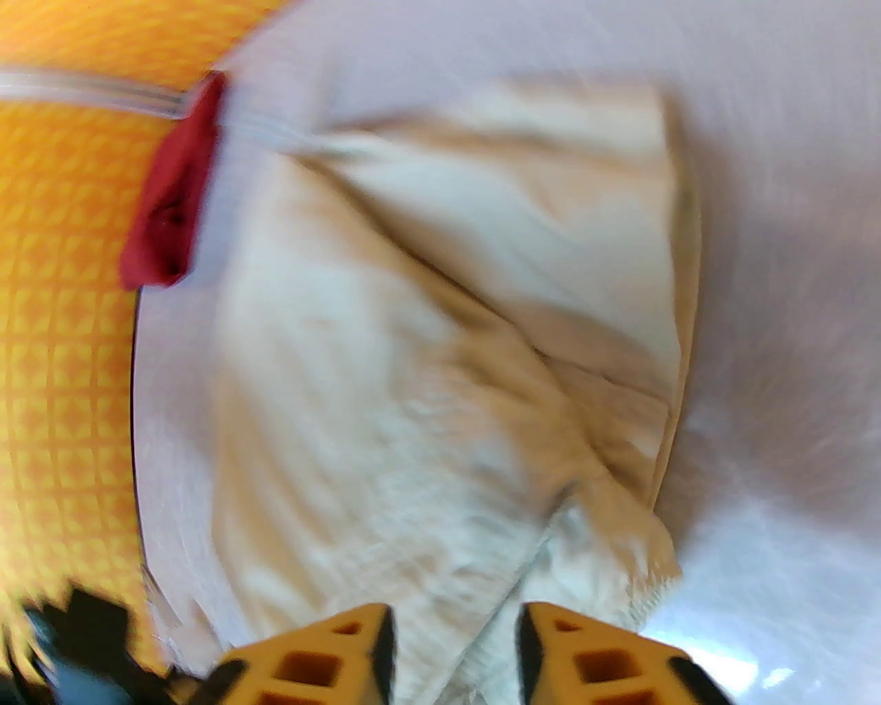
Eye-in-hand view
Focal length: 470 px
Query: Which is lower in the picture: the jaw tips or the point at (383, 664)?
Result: the point at (383, 664)
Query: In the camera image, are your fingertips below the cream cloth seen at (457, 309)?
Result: yes
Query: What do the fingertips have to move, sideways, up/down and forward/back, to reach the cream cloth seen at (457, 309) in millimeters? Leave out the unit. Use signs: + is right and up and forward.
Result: [+3, +31, +98]
